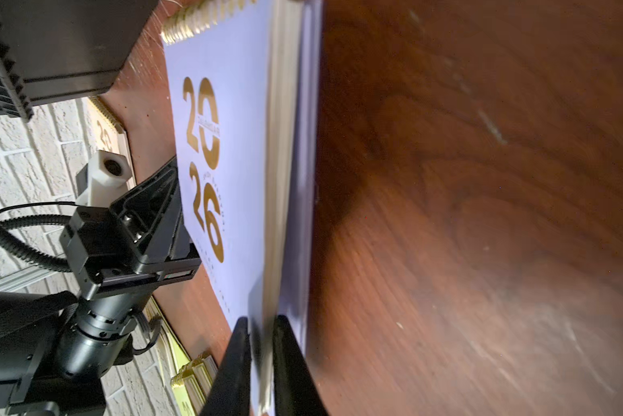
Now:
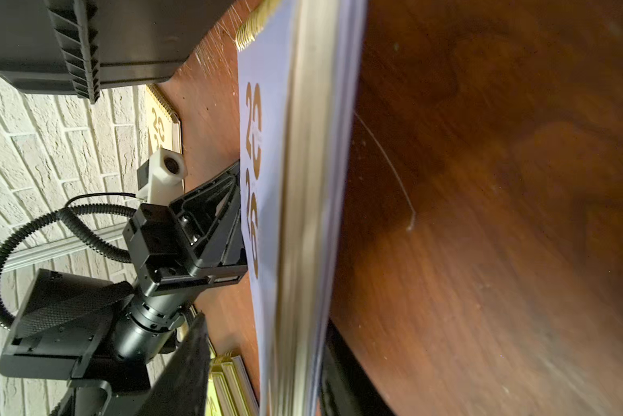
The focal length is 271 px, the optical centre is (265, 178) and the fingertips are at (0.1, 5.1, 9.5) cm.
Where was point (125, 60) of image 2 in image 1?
[53, 73]
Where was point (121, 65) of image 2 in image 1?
[50, 79]
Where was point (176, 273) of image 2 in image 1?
[120, 273]
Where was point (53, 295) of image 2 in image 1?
out of view
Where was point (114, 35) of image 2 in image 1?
[33, 49]
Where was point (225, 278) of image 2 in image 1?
[177, 274]
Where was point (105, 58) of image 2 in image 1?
[28, 73]
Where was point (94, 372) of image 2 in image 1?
[38, 393]
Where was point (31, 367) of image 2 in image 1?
out of view
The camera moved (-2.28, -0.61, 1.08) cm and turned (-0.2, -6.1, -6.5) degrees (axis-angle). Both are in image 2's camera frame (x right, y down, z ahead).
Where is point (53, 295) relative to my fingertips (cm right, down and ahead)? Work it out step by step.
Same point in image 1: out of view, so can't triangulate
Estimated depth ≈ 21.3 cm
Right of the camera ≈ -16.7 cm
Down from the camera ≈ 8.6 cm
Offset = (right, down, depth) - fingertips = (-16.7, 8.6, 21.3) - (0.1, 5.1, 9.5) = (-16.8, 3.5, 11.8) cm
Would the fingertips close on that exact spot? no
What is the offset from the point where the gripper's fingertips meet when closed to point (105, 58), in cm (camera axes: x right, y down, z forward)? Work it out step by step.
Same point in image 1: (28, 73)
Lens distortion: small
With the camera's turn undone = (28, 73) rotated by (0.2, 6.1, 6.5) degrees = (86, 58)
Parallax in x = 86 - 105 = -19 px
Pixels from centre = 86 - 265 = -179 px
Depth = (focal length · move right - pixels from centre · move ahead) / parallax = (271 · (-2.28) - (-179) · 1.08) / (-19) = (-617.88 - (-193.32)) / (-19) = -424.56 / (-19) = 22.3 cm
Right of the camera ≈ -13.1 cm
Down from the camera ≈ -9.2 cm
Offset = (right, down, depth) - fingertips = (-13.1, -9.2, 22.3) - (0.1, 5.1, 9.5) = (-13.2, -14.3, 12.8) cm
Would the fingertips close on that exact spot? no
